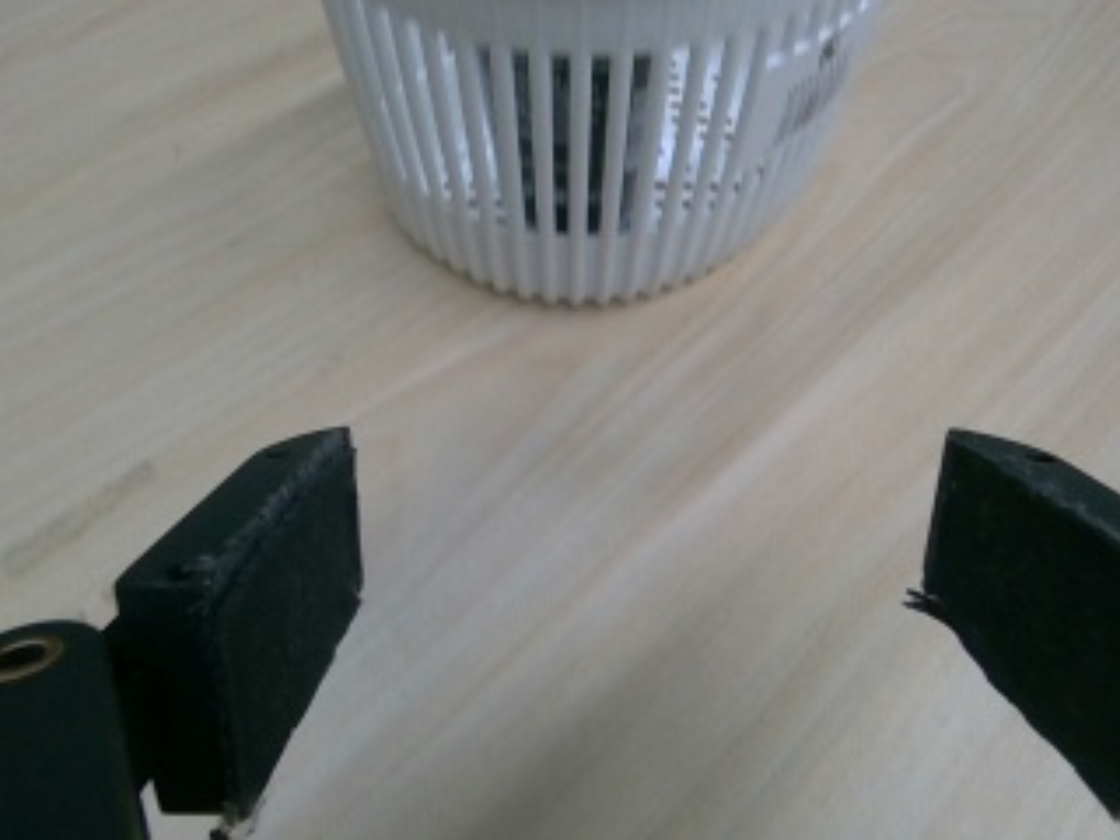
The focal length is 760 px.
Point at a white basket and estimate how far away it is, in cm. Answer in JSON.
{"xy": [596, 131], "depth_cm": 16.9}
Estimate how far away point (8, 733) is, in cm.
5.3
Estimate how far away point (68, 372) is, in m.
0.21
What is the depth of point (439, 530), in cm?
18.6
